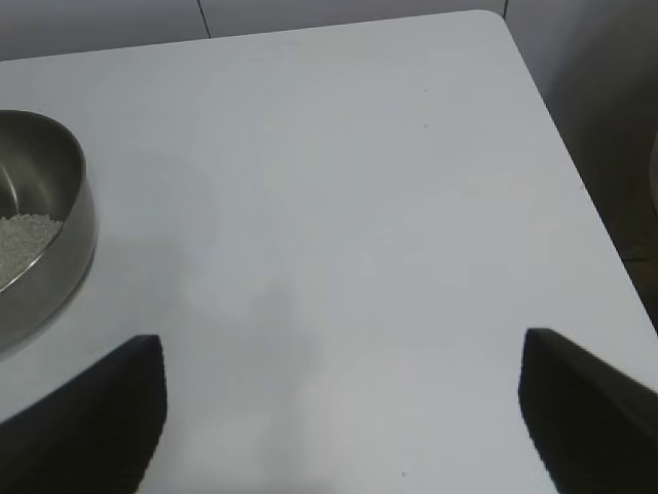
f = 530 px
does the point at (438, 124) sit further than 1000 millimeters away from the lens No
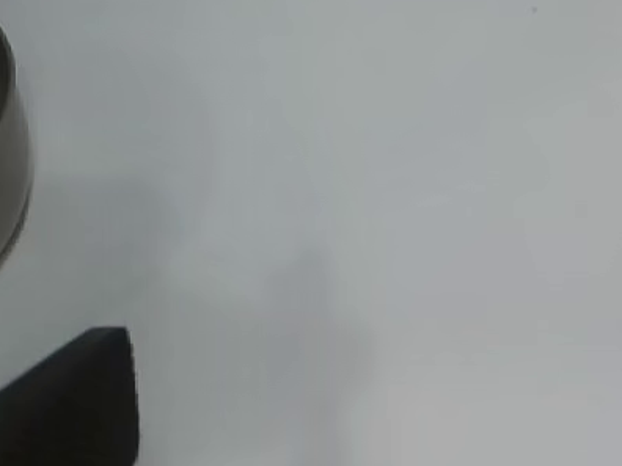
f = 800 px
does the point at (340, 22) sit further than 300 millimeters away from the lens Yes
